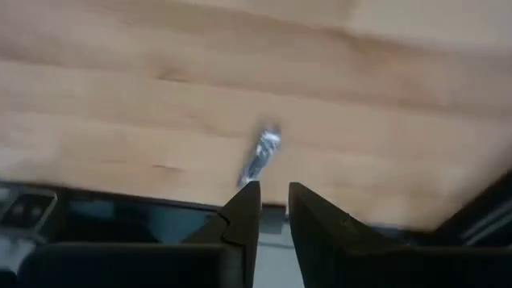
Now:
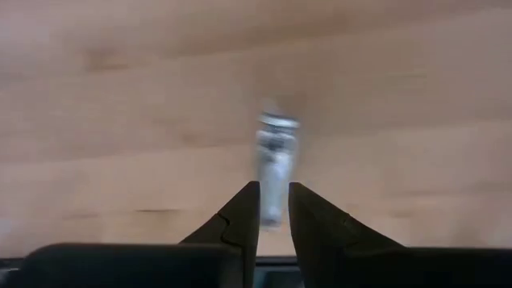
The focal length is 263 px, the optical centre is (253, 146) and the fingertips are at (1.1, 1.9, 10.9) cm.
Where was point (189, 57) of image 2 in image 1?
[227, 87]
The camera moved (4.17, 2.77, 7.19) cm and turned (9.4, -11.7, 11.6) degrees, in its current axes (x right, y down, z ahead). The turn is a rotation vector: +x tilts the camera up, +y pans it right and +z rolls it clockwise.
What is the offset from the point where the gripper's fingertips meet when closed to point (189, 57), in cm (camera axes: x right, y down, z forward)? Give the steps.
Same point in image 1: (227, 87)
Lens distortion: small
Without the rotation = (227, 87) rotated by (-9.4, 11.7, -11.6) degrees = (274, 132)
Disparity in x = 274 - 189 = 85 px
Pixels from centre = 274 - 253 = 21 px
Depth = (focal length * move right - pixels from centre * move ahead) / disparity = (263 * 4.17 - 21 * 7.19) / 85 = (1096.71 - 150.99) / 85 = 945.72 / 85 = 11.1 cm
Right of the camera = (x - centre x) * depth / focal length = (189 - 253) * 11.1 / 263 = -2.7 cm
Down from the camera = (y - centre y) * depth / focal length = (57 - 146) * 11.1 / 263 = -3.8 cm
From the fingertips = (right, down, depth) - fingertips = (-2.7, -3.8, 11.1) - (1.1, 1.9, 10.9) = (-3.8, -5.7, 0.2) cm
Between the fingers? no
